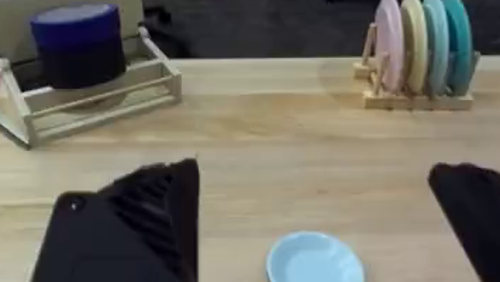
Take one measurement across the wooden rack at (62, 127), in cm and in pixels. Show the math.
Real size ≈ 18.1 cm
Edge pixels: (0, 59), (143, 16)
Apparent size = sqrt((143 - 0)^2 + (59 - 16)^2) = 149 px
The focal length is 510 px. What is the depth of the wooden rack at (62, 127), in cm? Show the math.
Depth = focal length * real size / apparent size = 510 * 18.1 / 149 = 62.0 cm
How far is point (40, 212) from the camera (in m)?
0.489
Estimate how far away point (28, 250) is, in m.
0.453
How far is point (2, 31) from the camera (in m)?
0.587
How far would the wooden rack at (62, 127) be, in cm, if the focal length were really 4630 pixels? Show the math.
Depth = focal length * real size / apparent size = 4630 * 18.1 / 149 = 562.4 cm
